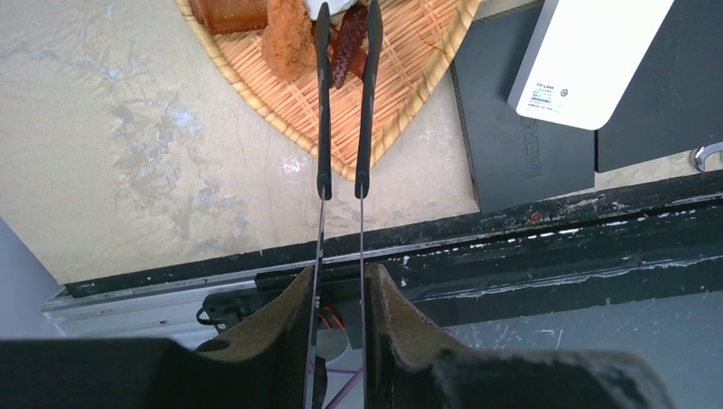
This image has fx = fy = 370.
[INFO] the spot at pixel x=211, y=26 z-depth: 0.244 metres
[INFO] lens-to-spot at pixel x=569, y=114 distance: 0.264 metres
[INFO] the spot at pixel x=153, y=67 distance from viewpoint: 0.296 metres
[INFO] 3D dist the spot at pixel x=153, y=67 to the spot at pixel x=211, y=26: 0.087 metres
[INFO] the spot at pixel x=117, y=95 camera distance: 0.307 metres
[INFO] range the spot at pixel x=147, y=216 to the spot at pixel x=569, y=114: 0.394 metres
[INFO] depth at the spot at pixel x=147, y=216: 0.371 metres
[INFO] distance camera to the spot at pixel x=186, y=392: 0.031 metres
